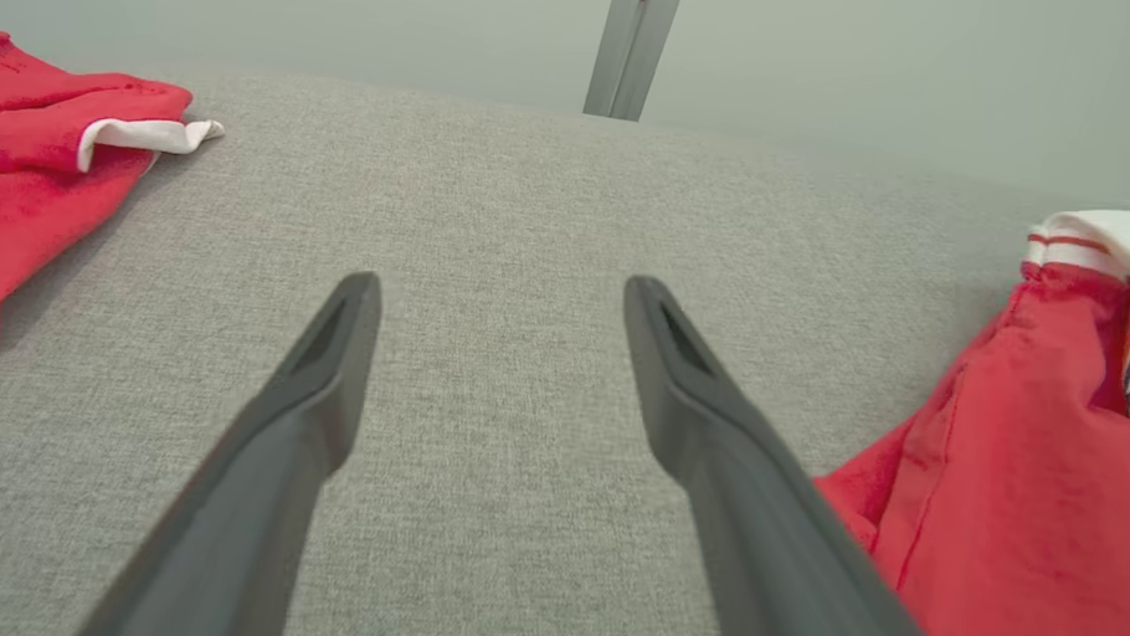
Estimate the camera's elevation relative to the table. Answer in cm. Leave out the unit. 18.1
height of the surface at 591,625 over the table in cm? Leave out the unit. 0.0
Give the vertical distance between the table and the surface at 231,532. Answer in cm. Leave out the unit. 11.3
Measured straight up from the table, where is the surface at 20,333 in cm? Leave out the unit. 0.0
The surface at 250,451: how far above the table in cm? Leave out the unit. 11.2
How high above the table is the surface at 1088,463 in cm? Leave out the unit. 3.9
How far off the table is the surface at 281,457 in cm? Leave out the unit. 11.2
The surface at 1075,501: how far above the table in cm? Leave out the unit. 3.4
